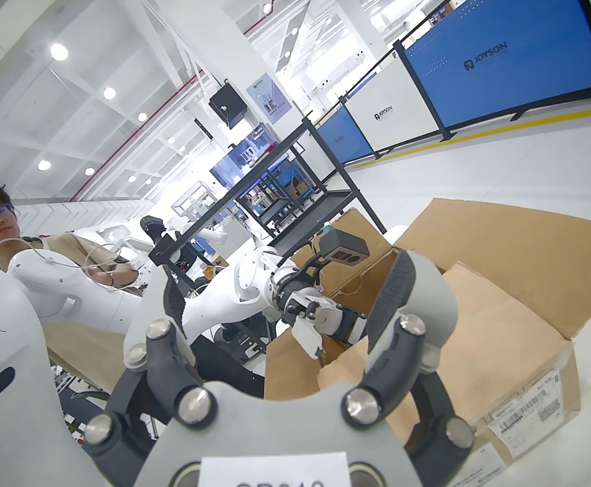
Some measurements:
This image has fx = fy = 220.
how far away is the surface at x=441, y=231 from the surface at x=341, y=283
Reply in plain English. Answer: Somewhere around 217 millimeters.
how far away is the surface at x=476, y=45 from the surface at x=233, y=315
Reply in plain English. Answer: Somewhere around 2689 millimeters.
how far away is the surface at x=502, y=65 from the surface at x=453, y=240
Reply in plain English. Answer: Somewhere around 2410 millimeters.
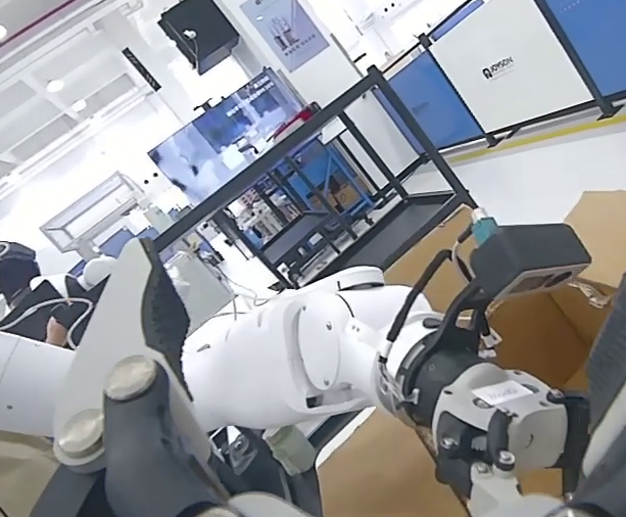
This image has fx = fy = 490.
how far away is the surface at x=501, y=447 from the surface at x=559, y=367
Reply in plain English. Answer: Somewhere around 423 millimeters.
how far away is the surface at x=7, y=271 from the surface at x=213, y=154
Reply in plain English. Answer: Somewhere around 1981 millimeters.
how far away is the surface at x=260, y=514 from the surface at x=604, y=311
Reply in plain English. Answer: Somewhere around 523 millimeters.
